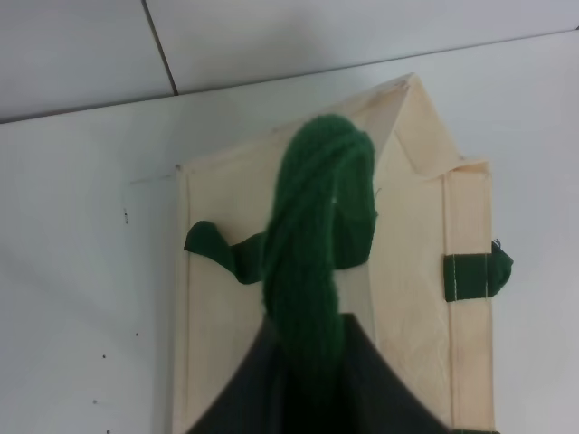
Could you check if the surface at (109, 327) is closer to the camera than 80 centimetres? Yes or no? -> yes
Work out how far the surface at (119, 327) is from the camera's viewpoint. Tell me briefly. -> 48.5 centimetres.
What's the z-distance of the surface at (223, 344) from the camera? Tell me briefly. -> Approximately 45.1 centimetres.
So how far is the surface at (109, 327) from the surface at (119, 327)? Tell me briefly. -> Straight line: 0.9 centimetres.
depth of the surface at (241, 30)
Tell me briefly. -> Around 49.1 centimetres.
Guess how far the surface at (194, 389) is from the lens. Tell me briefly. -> Maybe 45.8 centimetres.
